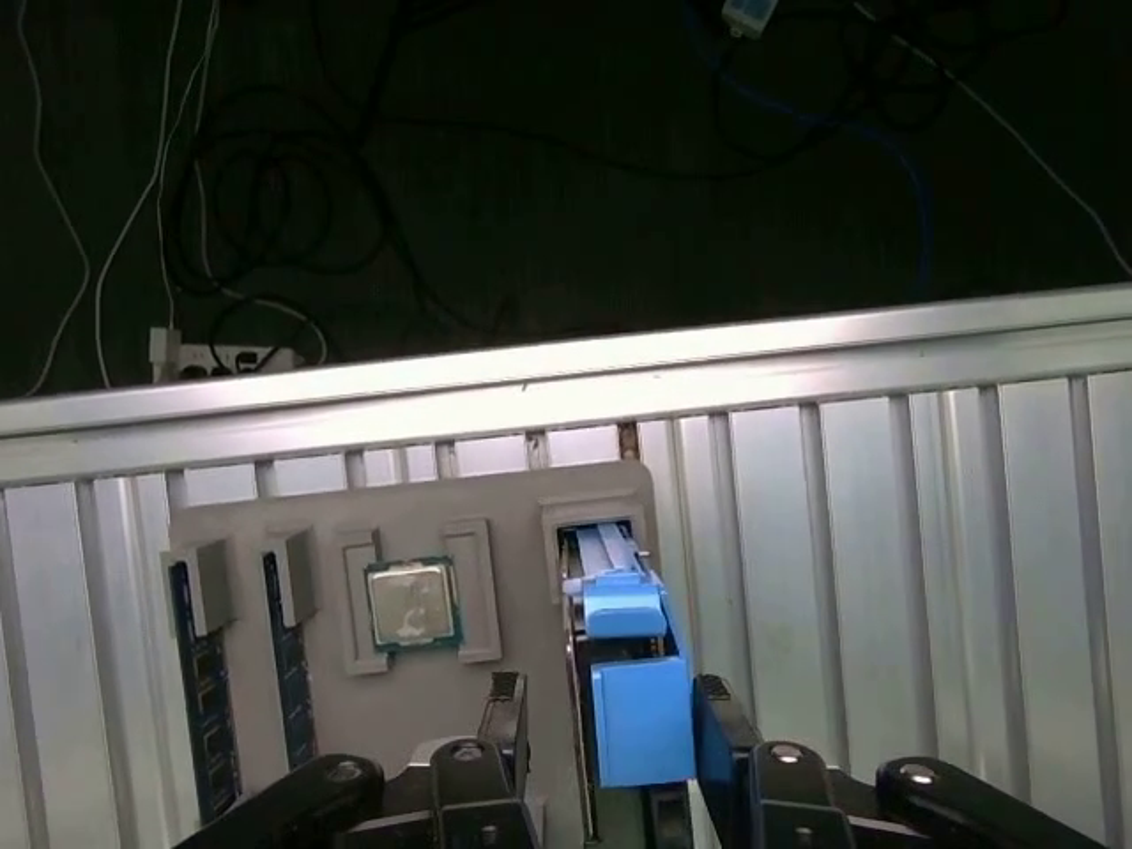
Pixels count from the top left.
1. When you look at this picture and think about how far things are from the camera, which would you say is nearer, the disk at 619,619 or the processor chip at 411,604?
The disk.
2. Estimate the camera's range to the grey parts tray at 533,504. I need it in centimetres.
29.7 cm.
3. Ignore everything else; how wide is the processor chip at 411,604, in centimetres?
3.6 cm.
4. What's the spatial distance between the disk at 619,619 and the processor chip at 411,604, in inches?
6.0 in.
